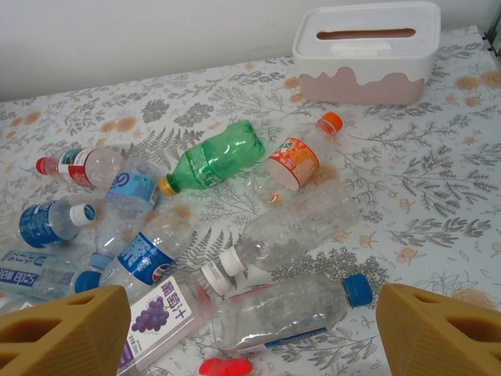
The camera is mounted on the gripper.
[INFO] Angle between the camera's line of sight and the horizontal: 56°
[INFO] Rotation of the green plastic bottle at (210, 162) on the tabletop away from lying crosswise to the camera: 24°
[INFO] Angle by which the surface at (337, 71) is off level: 87°
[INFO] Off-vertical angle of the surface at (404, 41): 84°
